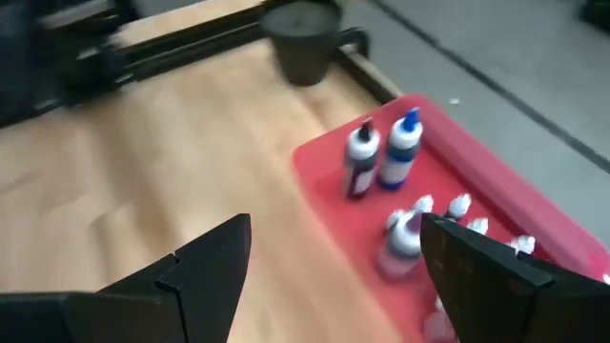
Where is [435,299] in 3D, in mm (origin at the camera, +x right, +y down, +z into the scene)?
(122, 125, 301)

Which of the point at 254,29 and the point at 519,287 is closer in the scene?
the point at 519,287

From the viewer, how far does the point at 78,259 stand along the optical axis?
329 millimetres

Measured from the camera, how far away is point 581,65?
1.79m

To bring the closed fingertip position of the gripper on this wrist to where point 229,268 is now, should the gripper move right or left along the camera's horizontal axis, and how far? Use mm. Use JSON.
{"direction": "left", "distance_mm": 33}

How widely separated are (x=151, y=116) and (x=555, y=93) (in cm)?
200.3

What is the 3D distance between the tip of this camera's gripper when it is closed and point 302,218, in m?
0.25

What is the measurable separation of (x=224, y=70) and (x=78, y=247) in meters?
0.32

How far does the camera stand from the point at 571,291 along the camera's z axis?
2.21 inches

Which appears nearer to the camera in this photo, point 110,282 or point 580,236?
point 580,236

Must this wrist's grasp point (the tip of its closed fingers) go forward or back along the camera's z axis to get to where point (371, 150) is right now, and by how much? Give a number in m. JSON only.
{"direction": "forward", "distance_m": 0.184}

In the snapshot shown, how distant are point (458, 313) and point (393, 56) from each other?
1.99m

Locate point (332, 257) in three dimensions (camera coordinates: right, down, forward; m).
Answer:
(0.023, 0.090, 0.327)

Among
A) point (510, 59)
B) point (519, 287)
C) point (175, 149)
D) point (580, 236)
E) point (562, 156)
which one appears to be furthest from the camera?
point (510, 59)

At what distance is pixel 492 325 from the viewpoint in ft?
0.23

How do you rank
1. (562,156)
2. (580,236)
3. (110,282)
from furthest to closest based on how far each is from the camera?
(562,156) → (110,282) → (580,236)

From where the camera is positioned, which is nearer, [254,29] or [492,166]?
[492,166]

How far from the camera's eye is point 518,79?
5.674 ft

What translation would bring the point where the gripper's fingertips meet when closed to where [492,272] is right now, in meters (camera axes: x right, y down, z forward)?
(0.031, 0.005, -0.039)

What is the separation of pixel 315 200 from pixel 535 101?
1782 mm

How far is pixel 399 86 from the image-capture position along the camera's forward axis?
1.72 m

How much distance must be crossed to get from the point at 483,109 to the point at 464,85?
191 mm

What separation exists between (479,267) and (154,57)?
0.57m

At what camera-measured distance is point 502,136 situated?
4.911ft

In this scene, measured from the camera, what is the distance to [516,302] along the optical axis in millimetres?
64

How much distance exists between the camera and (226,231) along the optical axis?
0.291 ft

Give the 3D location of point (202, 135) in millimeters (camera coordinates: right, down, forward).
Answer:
(-149, -51, 426)
